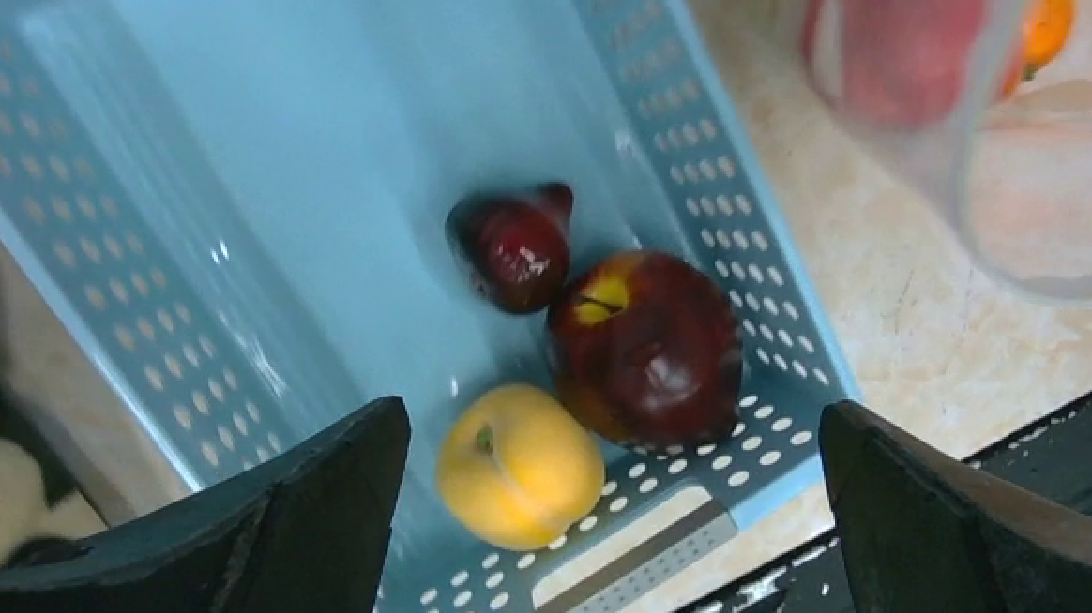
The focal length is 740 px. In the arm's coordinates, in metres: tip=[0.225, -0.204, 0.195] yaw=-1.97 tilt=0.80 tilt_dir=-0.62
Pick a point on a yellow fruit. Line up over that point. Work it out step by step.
Yellow fruit: at (518, 477)
Spot straight below the gripper: (539, 339)
Gap right in the picture ≈ -0.011 m
Gap up in the picture ≈ -0.048 m
Picture right, in the arm's axes = (cos(yaw), sin(yaw)) = (cos(-1.97), sin(-1.97)) = (-0.389, -0.921)
Picture up, in the arm's axes = (-sin(yaw), cos(yaw)) = (0.921, -0.389)
Move = gap right · picture right + gap up · picture up = -0.011 · (-0.389, -0.921) + (-0.048) · (0.921, -0.389) = (-0.040, 0.029) m
New position = tip + move = (0.225, -0.204) + (-0.040, 0.029) = (0.185, -0.175) m
Distance to move = √((-0.040)² + 0.029²) = 0.049 m
Lined up before the move (within 0.02 m)? 0.049 ≥ 0.02, so no
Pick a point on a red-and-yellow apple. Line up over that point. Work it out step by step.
Red-and-yellow apple: at (644, 332)
Spot straight below the gripper: (539, 339)
Gap right in the picture ≈ 0.035 m
Gap up in the picture ≈ 0.005 m
Picture right, in the arm's axes = (cos(yaw), sin(yaw)) = (cos(-1.97), sin(-1.97)) = (-0.389, -0.921)
Picture up, in the arm's axes = (-sin(yaw), cos(yaw)) = (0.921, -0.389)
Move = gap right · picture right + gap up · picture up = 0.035 · (-0.389, -0.921) + 0.005 · (0.921, -0.389) = (-0.009, -0.034) m
New position = tip + move = (0.225, -0.204) + (-0.009, -0.034) = (0.216, -0.238) m
Distance to move = √((-0.009)² + (-0.034)²) = 0.035 m
Lined up before the move (within 0.02 m)? 0.035 ≥ 0.02, so no
